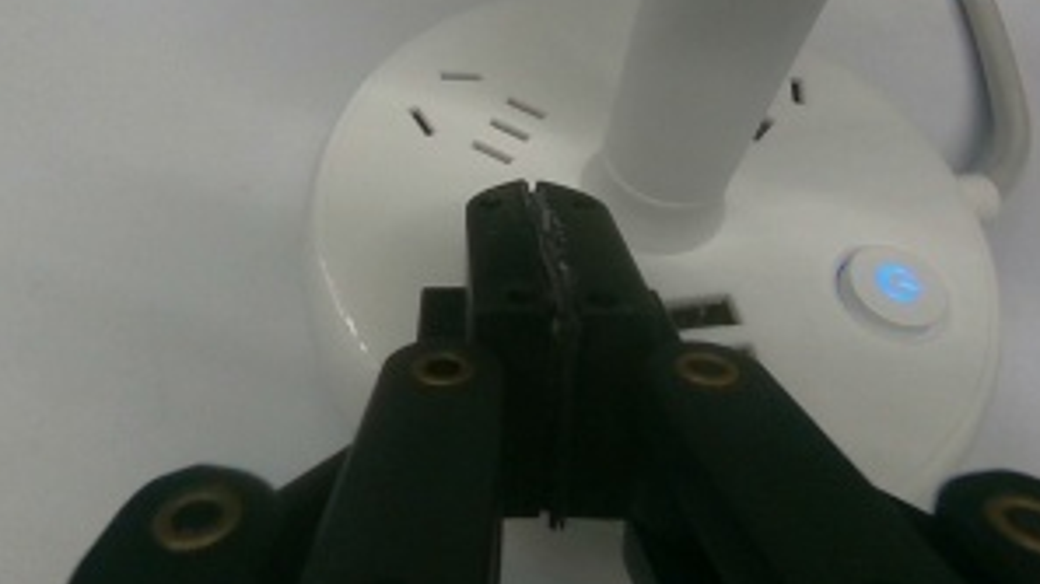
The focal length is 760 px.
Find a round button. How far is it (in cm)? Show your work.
Location: (891, 288)
Edge pixels: (840, 272), (946, 307)
Size in pixels = √((946 − 840)² + (307 − 272)²) = 112 px
Real size ≈ 1.7 cm
Distance from the camera = focal length × real size ÷ size in pixels = 760 × 1.7 ÷ 112 = 11.5 cm
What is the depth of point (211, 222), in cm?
16.0
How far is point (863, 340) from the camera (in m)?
0.116
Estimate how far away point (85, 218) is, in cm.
15.9
